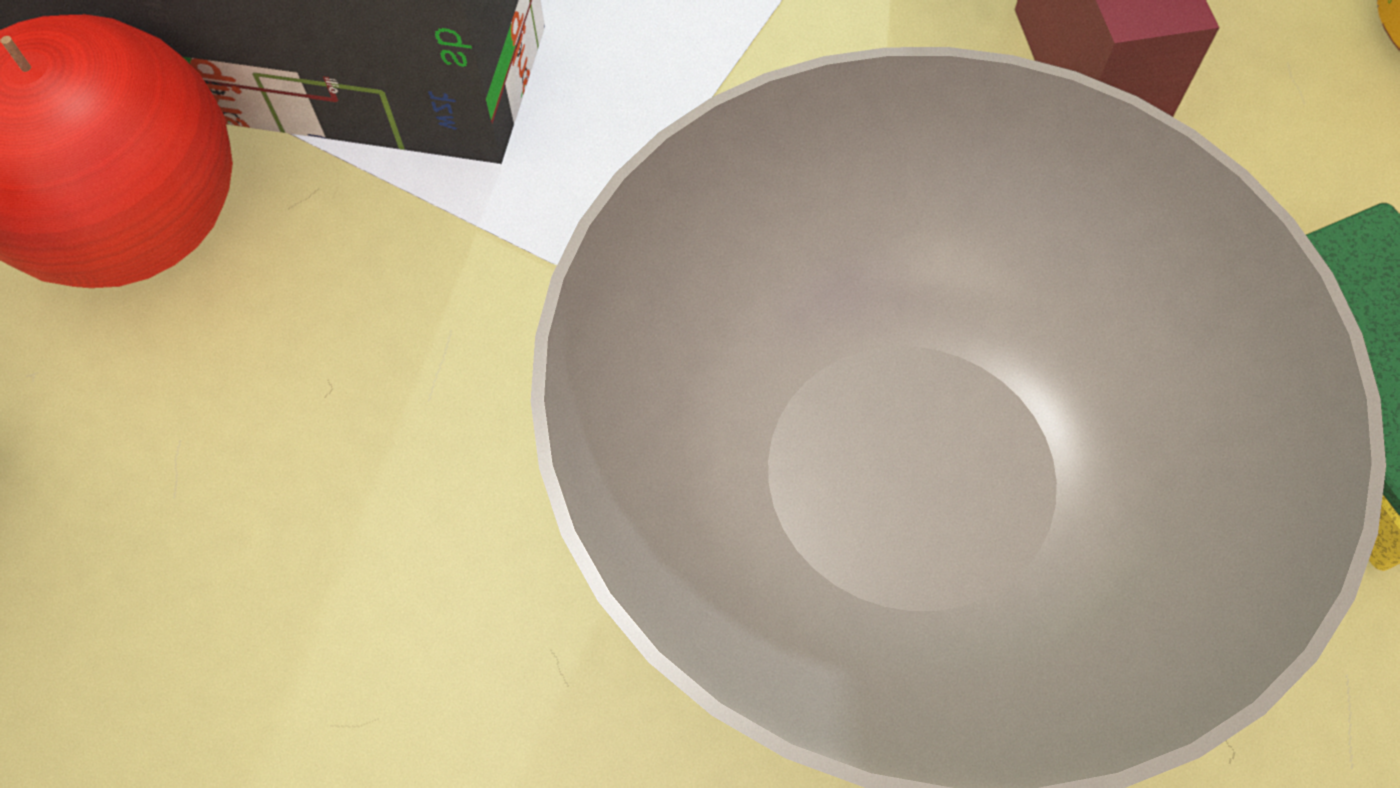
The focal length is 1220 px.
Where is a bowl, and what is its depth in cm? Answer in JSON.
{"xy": [957, 423], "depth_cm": 33.7}
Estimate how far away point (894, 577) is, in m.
0.317
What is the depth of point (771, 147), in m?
0.329
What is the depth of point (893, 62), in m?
0.320
